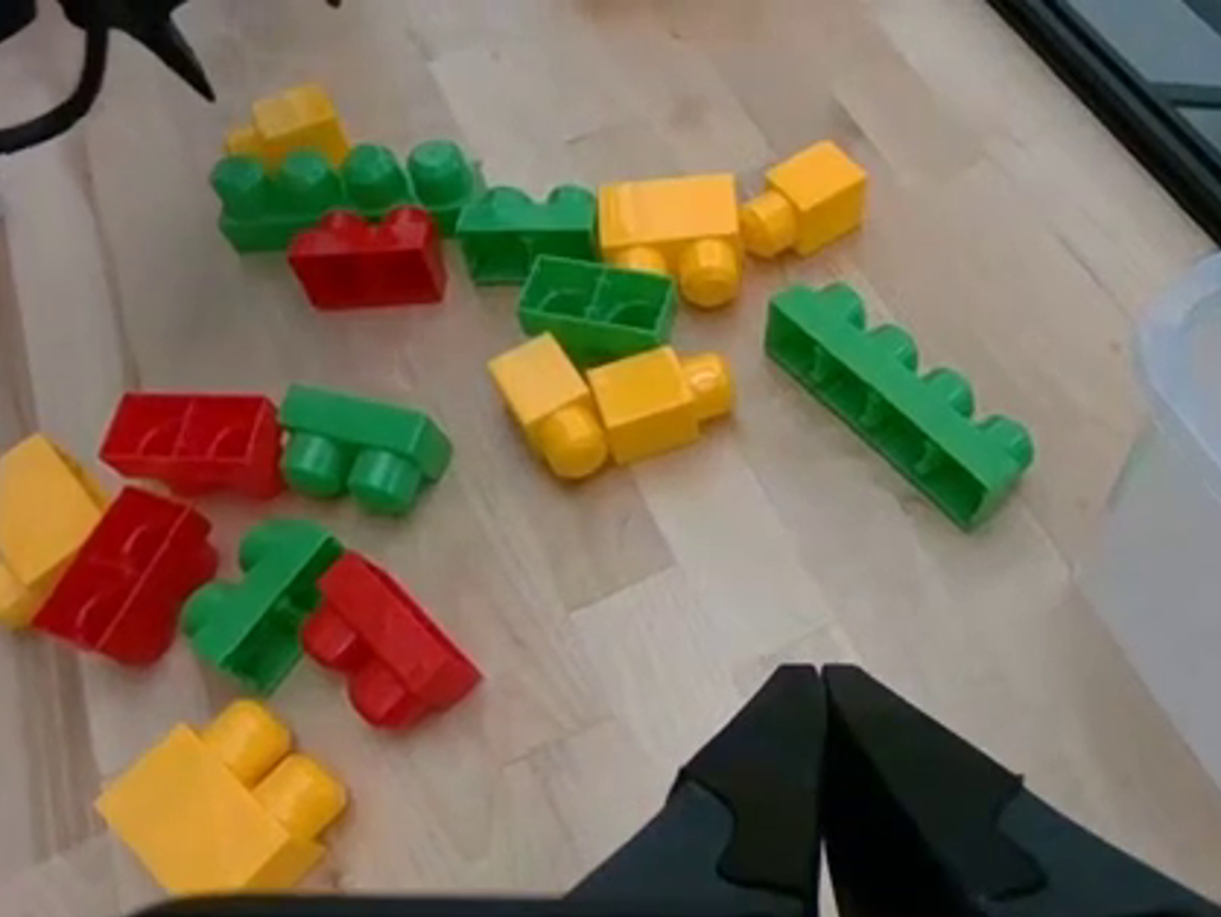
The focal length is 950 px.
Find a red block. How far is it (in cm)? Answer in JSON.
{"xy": [375, 641], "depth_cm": 34.4}
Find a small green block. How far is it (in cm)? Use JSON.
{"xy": [246, 614], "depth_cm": 34.9}
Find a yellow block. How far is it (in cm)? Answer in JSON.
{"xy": [220, 807], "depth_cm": 32.0}
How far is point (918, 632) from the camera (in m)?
0.369
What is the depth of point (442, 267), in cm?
45.1
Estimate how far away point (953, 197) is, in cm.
46.8
